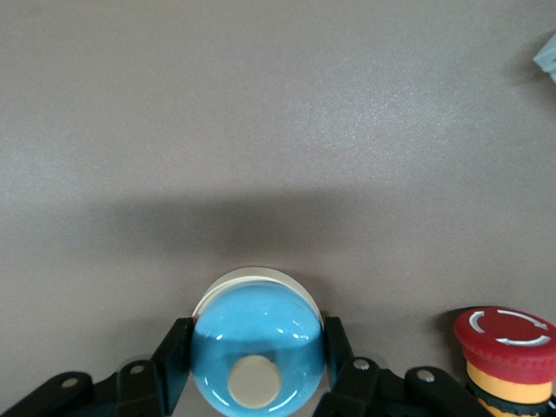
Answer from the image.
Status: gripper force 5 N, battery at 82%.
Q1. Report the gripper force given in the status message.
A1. 5 N

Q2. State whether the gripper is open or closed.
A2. The gripper is open, with its fingers spread apart.

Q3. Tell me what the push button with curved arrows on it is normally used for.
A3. Stopping a machine in an emergency.

Q4. What depth would a depth sensor at the camera report for the spot at (439, 142)? Answer in centimeters. Just the number.
A4. 14.5

Q5. How far off is the red push button near (509, 352) from whoever took this picture? Answer in centimeters. Just the number.
A5. 12.0

Q6. Work out how far the spot at (299, 301) is from the camera's viewpoint. Answer in centimeters. Just the number.
A6. 14.1

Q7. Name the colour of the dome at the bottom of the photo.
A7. The dome is light blue.

Q8. Please report the distance between the lens and the blue dome bell near (258, 342). Answer in centimeters. Just the number.
A8. 12.8

